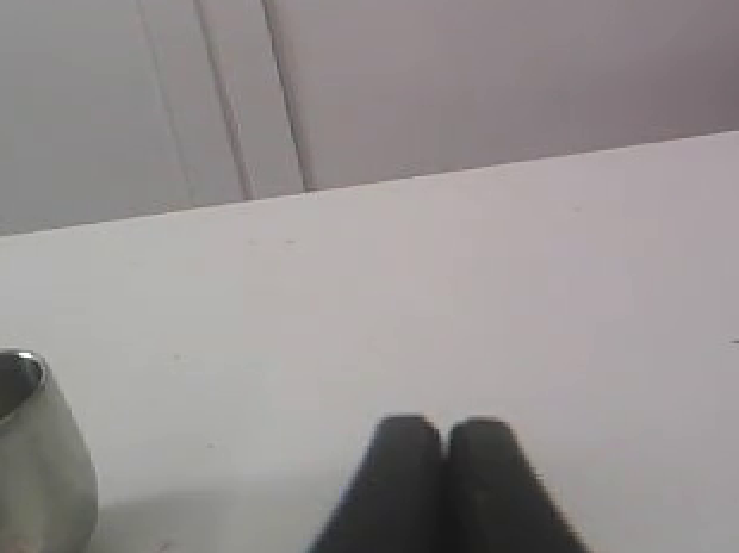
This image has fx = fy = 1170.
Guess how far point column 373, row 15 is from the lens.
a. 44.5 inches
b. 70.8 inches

a.

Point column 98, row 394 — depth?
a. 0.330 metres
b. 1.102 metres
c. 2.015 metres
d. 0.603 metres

d.

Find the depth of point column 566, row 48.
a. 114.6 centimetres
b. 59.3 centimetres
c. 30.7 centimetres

a.

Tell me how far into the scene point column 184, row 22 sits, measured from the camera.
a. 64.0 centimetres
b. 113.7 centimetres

b.

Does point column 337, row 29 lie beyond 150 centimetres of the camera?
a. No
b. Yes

a.

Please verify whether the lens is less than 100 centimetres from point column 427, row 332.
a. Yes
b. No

a.

